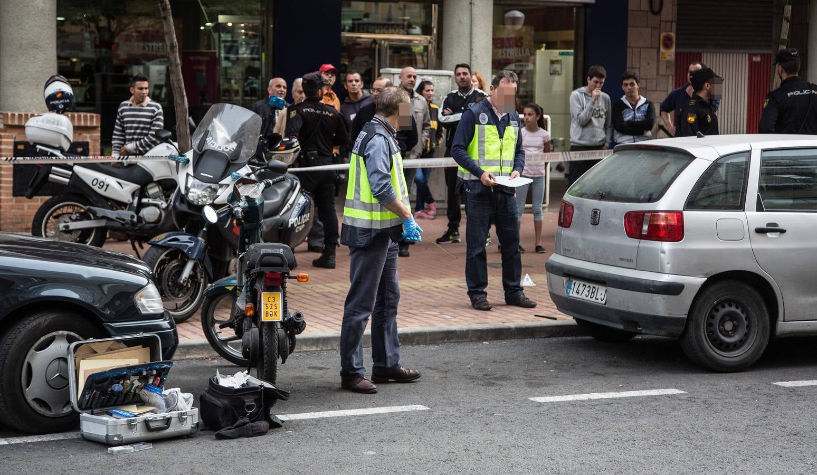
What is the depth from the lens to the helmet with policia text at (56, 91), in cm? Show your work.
Edge pixels: (58, 74), (58, 113)
Actual size parallel to the image plane ≈ 37.8 cm
Size in pixels = 113 − 74 = 39 px
Focal length ≈ 1060 px
Distance = focal length × actual size / size in pixels = 1060 × 37.8 / 39 = 1027.4 cm
